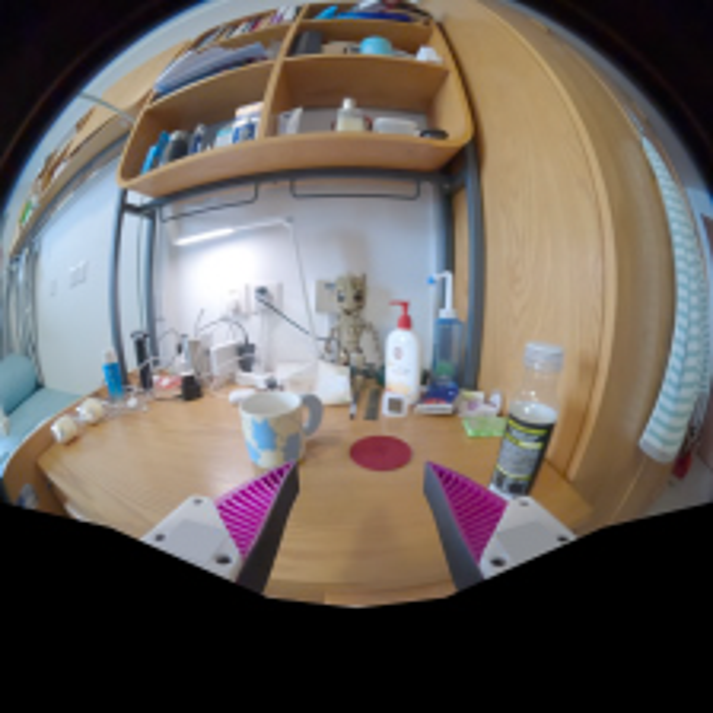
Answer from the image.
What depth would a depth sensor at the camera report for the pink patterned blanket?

Pink patterned blanket not found.

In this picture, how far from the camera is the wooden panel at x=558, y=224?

27.6 cm.

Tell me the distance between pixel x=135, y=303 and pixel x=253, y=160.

56.3 cm.

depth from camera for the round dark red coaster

37.5 cm.

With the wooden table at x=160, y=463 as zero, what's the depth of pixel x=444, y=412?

16.7 cm.

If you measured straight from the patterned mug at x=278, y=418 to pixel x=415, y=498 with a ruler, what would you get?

18.5 cm.

